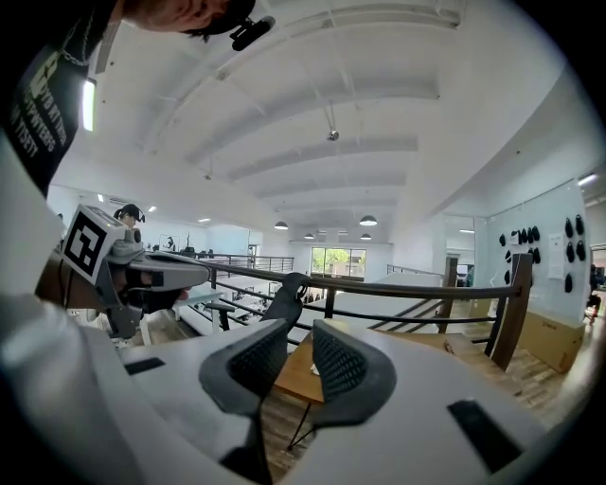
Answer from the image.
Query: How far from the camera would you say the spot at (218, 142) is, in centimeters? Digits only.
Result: 253.1
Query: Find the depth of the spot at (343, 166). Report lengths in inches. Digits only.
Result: 132.4
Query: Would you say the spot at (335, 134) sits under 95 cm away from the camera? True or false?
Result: false
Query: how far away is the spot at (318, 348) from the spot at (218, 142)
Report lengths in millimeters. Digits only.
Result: 3955
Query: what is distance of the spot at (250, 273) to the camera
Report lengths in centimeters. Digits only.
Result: 128.3
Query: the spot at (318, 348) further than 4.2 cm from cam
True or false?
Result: true
